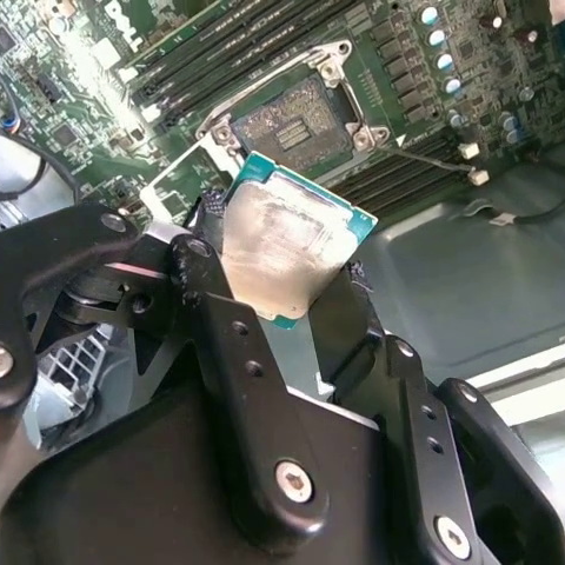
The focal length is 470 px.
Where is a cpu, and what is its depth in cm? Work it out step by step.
Location: (290, 253)
Opposite edges: (223, 213), (334, 275)
Size in the image = sqrt((334 - 223)^2 + (275 - 213)^2) = 127 px
True size: about 4.1 cm
Distance from the camera = focal length * true size / size in the image = 470 * 4.1 / 127 = 15.2 cm
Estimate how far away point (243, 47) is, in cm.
25.6
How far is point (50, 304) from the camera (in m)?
0.088
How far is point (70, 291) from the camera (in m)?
0.099
